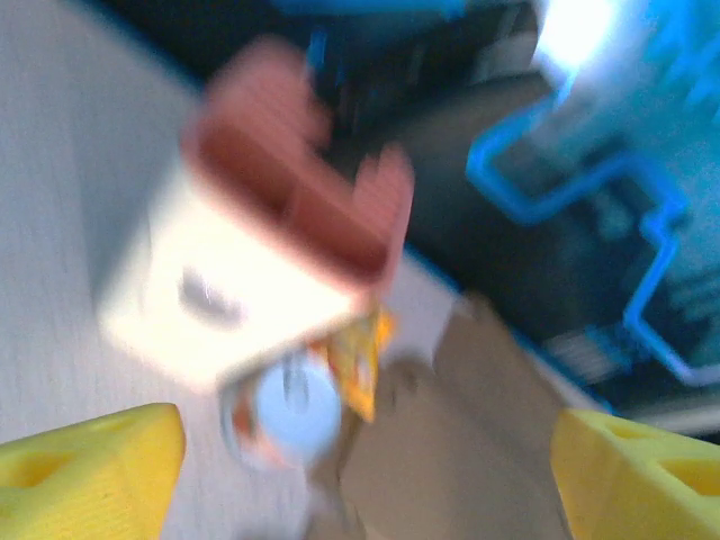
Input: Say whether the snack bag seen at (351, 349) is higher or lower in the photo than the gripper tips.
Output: higher
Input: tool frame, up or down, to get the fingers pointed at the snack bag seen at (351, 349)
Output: down
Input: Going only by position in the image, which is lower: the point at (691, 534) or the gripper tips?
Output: the point at (691, 534)
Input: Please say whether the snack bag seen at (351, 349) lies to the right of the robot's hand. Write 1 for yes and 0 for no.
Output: 0
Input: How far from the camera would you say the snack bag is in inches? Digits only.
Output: 16.7
